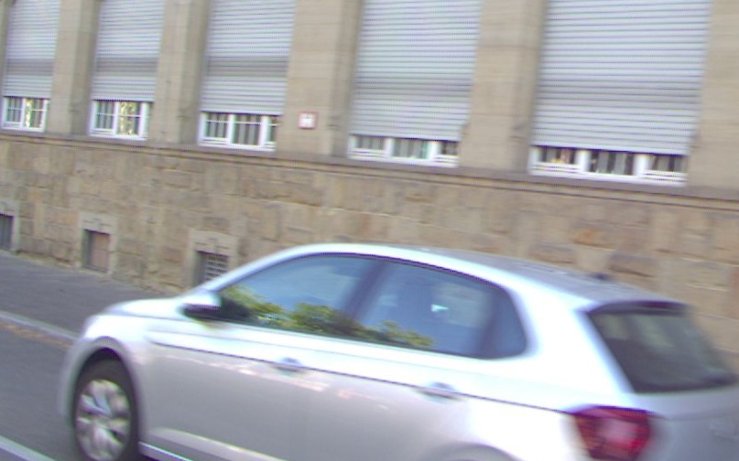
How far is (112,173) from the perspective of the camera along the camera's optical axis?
14.0 meters

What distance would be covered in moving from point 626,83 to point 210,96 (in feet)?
21.1

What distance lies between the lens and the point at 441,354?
3843 mm

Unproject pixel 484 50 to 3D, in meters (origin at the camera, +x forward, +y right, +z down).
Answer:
(9.43, 1.21, -1.81)

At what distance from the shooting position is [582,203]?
8.45 meters

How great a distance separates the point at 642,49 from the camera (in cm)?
840

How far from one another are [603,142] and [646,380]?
18.2ft

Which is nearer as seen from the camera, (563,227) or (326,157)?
(563,227)

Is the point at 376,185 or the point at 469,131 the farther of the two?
the point at 376,185

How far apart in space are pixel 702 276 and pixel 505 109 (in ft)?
9.00

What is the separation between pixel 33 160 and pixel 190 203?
4.03 metres

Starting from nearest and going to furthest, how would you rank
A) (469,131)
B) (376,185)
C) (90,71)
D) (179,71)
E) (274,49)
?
(469,131) → (376,185) → (274,49) → (179,71) → (90,71)

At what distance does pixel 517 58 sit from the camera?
359 inches

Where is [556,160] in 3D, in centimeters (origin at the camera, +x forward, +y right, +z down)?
(915, 191, -70)

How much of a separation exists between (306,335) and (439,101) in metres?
6.20

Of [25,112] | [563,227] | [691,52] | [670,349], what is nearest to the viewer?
[670,349]

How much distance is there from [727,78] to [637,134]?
1123mm

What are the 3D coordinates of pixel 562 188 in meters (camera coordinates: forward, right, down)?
(8.61, 1.86, -0.39)

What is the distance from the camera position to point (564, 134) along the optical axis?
898cm

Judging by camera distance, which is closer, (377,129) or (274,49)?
(377,129)

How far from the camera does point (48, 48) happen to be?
16.0m

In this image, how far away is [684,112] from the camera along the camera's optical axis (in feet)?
26.4

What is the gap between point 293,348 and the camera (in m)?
4.33
